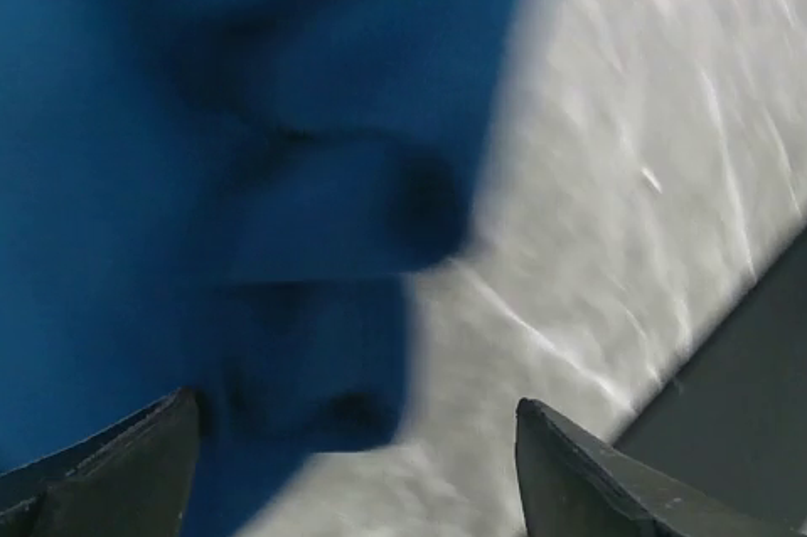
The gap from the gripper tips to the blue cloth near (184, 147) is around 12.4 cm.
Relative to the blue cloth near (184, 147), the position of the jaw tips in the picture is lower.
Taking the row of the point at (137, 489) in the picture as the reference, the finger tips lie above it.
